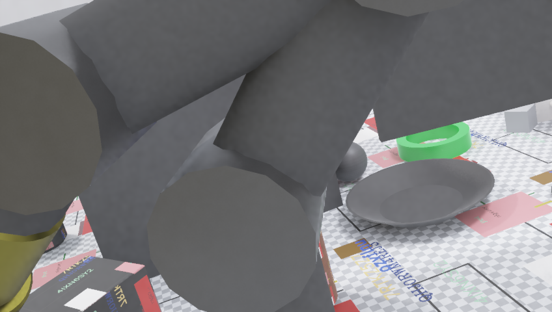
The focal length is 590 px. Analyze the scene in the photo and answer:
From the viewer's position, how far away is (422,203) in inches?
27.70

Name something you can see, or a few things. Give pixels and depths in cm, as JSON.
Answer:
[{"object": "plate", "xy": [420, 192], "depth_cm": 73.4}, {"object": "block", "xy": [521, 119], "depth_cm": 82.9}]

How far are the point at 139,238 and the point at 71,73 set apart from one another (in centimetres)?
47.1

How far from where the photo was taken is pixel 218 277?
0.299 meters

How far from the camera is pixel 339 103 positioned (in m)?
0.275

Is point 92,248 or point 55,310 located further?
point 92,248

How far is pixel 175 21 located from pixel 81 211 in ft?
2.661

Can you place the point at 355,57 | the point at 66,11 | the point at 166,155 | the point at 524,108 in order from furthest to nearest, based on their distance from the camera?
the point at 524,108 → the point at 166,155 → the point at 66,11 → the point at 355,57

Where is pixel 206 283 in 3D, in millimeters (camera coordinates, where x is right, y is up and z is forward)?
(-35, -65, 302)

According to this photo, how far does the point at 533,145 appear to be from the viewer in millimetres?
788

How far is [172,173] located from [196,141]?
0.047m

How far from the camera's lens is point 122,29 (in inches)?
10.30

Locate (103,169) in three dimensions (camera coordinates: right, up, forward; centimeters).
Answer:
(-8.1, -0.6, 27.8)

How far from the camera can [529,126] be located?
82.8 centimetres

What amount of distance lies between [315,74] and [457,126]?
2.091 ft

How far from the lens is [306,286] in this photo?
12.80 inches

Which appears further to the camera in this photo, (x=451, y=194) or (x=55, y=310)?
(x=451, y=194)

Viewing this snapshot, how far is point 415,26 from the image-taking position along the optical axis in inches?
10.76
